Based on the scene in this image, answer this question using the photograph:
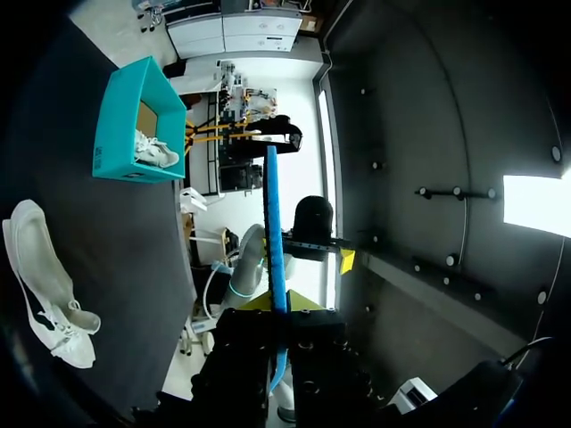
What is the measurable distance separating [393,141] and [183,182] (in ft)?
11.585

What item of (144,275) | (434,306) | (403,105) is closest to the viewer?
(144,275)

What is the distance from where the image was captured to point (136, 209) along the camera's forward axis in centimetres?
47.6

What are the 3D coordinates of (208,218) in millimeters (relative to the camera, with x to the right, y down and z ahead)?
(-1287, -10, 3042)

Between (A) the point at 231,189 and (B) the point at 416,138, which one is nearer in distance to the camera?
(B) the point at 416,138

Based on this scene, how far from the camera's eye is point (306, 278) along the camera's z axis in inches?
138.04

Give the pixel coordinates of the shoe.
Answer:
[45, 277]

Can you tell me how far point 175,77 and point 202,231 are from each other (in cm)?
258.0

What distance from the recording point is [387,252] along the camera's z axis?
276.1cm

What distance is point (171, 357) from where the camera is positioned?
0.476 metres

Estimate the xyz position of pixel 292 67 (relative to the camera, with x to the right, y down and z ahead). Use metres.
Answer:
(0.155, -2.787, 2.646)

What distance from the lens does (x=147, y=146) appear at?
39.1cm

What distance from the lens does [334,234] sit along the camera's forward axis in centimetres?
313.3

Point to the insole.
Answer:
(272, 224)

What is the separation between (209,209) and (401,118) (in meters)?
3.410

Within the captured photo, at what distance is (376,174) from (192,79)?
3.391 metres

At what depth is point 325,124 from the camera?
2889 mm

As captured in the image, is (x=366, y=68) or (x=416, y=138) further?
(x=366, y=68)

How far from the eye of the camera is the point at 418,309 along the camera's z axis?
203.6 centimetres
